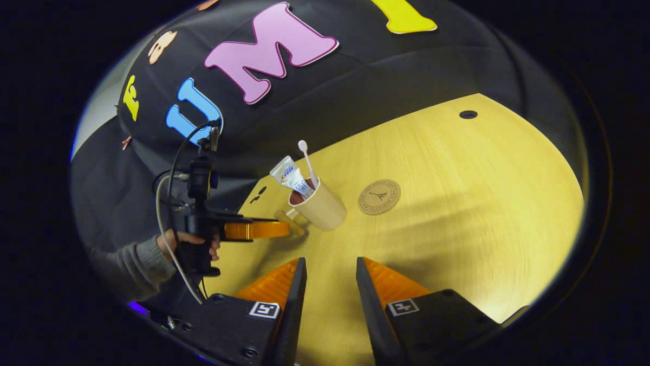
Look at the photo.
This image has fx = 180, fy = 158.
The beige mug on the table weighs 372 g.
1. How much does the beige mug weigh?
The beige mug weighs 372 g.
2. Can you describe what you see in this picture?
A wide-angle view shows a light wooden table with a beige mug holding a toothbrush and a tube, a round disc beside it, a hand holding another gripper device on the left, and a black backdrop with large colourful letters behind.
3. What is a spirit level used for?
A spirit level is used to check whether a surface is perfectly horizontal or vertical.
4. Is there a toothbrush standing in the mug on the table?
Yes, a toothbrush is standing in the mug.
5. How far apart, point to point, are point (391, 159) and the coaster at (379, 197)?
4.7 inches
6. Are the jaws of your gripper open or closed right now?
Your gripper's jaws are open.
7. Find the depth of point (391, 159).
14.7 inches
